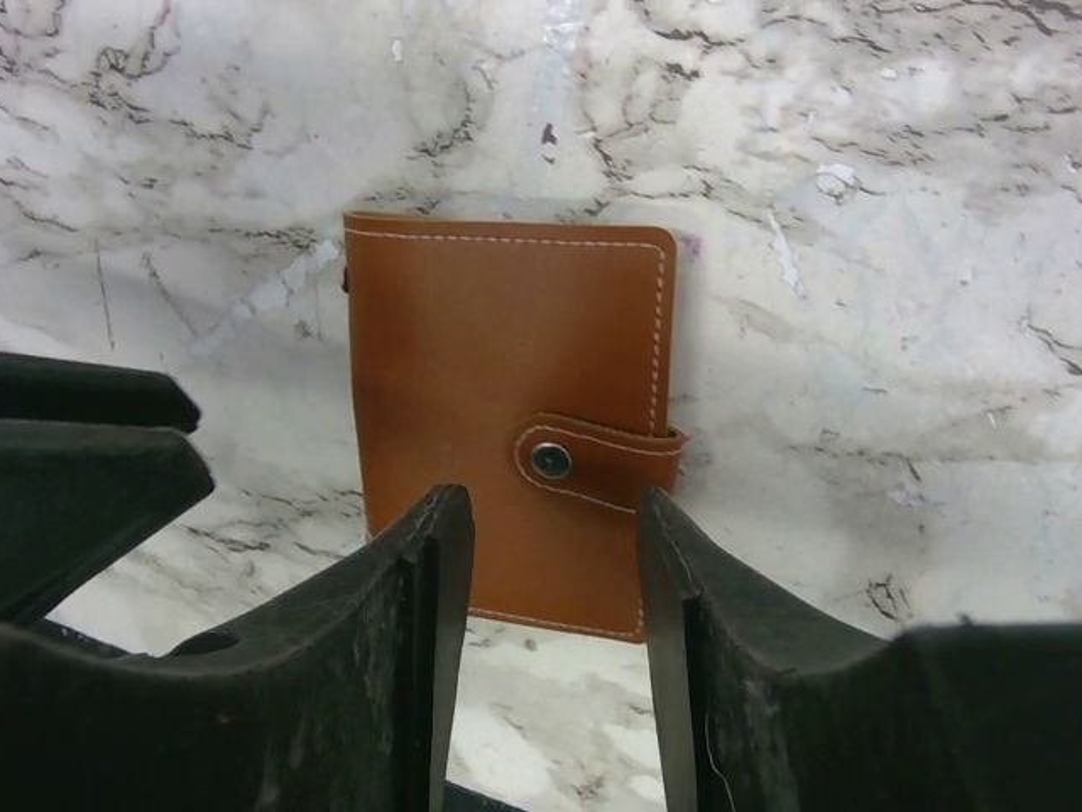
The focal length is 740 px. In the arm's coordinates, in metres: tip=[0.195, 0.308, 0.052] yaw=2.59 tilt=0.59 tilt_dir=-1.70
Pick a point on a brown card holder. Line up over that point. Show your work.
Brown card holder: pixel (511, 313)
Spot straight below the gripper: (586, 453)
Offset right in the picture: about -0.018 m
Offset up in the picture: about 0.033 m
Picture right, in the arm's axes = (cos(yaw), sin(yaw)) = (cos(2.59), sin(2.59)) = (-0.852, 0.524)
Picture up, in the arm's axes = (-sin(yaw), cos(yaw)) = (-0.524, -0.852)
Move = offset right * picture right + offset up * picture up = -0.018 * (-0.852, 0.524) + 0.033 * (-0.524, -0.852) = (-0.002, -0.038) m
Target = tip + move = (0.195, 0.308) + (-0.002, -0.038) = (0.193, 0.270) m
Length of the move = sqrt((-0.002)^2 + (-0.038)^2) = 0.038 m
Lined up to begin with (within 0.02 m)? 0.038 >= 0.02, so no
